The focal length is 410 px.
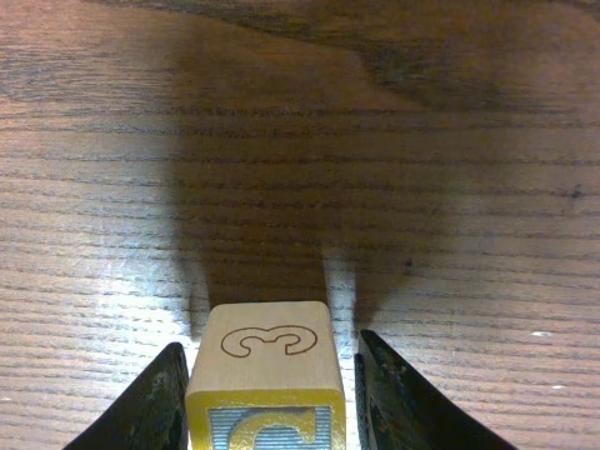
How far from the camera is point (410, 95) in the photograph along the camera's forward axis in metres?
0.086

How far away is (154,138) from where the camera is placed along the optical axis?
8.7 cm

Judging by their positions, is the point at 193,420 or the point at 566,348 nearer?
the point at 193,420

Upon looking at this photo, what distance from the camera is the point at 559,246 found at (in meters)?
0.099

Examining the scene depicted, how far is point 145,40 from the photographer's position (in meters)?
0.080

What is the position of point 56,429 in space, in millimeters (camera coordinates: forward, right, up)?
(113, -72, -61)

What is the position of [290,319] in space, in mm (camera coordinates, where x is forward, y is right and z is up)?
(92, -2, -21)

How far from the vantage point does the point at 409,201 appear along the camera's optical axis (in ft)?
0.308

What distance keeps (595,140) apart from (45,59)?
4.62 inches

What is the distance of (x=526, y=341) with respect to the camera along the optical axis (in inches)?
4.20

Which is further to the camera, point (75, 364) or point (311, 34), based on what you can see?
point (75, 364)

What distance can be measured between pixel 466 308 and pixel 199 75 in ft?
0.272

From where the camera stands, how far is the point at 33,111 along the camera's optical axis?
0.084 metres

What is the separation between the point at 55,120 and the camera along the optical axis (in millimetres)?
84

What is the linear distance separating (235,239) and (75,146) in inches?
1.65

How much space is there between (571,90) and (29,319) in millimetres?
138

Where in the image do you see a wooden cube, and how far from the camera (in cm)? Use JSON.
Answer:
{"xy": [265, 363], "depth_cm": 7.9}
